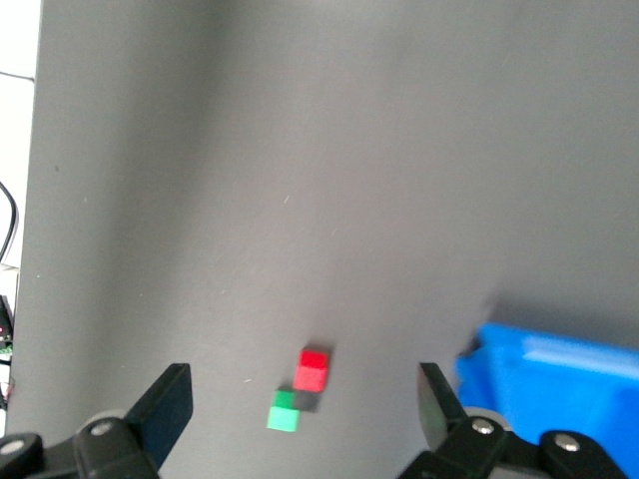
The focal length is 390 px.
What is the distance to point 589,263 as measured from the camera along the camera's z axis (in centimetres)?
48.3

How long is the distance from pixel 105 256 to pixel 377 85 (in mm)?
385

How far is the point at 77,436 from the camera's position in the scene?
0.340ft

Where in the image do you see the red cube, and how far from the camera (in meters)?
[316,369], 0.491 meters

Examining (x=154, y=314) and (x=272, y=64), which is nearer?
(x=272, y=64)

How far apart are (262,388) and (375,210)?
286 millimetres

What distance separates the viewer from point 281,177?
0.452 meters

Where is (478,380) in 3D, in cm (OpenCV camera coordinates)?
(17.9, 16.0, 44.0)

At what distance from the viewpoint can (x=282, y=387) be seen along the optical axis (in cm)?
52.4

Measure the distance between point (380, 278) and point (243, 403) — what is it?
0.846 feet

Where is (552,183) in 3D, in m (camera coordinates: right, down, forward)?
(0.275, -0.069, 0.457)

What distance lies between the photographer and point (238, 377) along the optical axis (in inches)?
20.47

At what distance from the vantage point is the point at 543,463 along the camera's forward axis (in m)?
0.095

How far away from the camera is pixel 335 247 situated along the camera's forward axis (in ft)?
1.559

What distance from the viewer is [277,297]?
1.613ft

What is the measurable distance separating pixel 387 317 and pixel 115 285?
0.349 metres

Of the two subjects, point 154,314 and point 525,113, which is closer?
point 525,113
